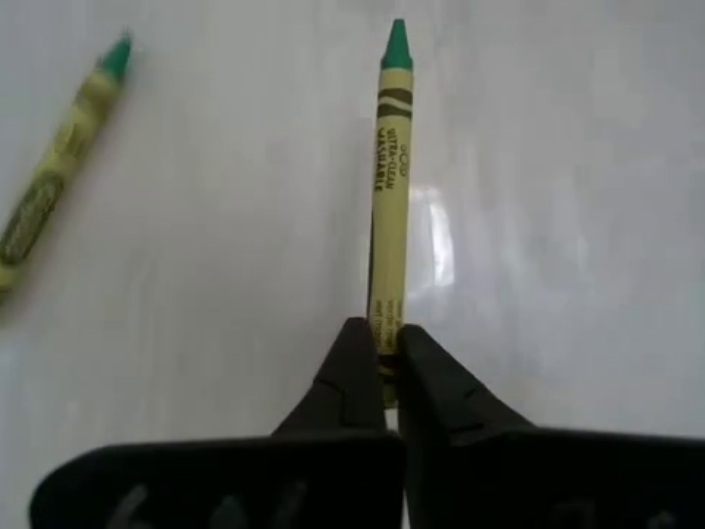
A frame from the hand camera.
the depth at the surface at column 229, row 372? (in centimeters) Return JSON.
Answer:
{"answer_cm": 13.1}
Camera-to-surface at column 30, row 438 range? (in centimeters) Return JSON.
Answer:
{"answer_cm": 12.5}
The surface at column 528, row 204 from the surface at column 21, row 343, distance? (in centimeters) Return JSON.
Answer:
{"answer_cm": 15.2}
